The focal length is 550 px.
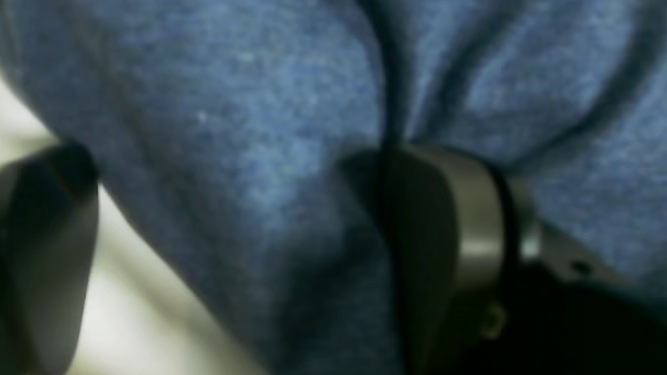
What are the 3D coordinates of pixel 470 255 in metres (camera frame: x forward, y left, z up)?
(0.077, -0.018, -0.009)

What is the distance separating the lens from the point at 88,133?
3.66 inches

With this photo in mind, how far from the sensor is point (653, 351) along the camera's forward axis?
68mm

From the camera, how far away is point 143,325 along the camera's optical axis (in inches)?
3.78

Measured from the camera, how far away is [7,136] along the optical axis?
0.101 metres

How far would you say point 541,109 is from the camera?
0.367 feet

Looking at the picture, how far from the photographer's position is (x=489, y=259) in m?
0.078

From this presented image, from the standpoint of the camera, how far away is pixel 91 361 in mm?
96

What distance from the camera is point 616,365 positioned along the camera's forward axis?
7.2 cm

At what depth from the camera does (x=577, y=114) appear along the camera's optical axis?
0.372 feet
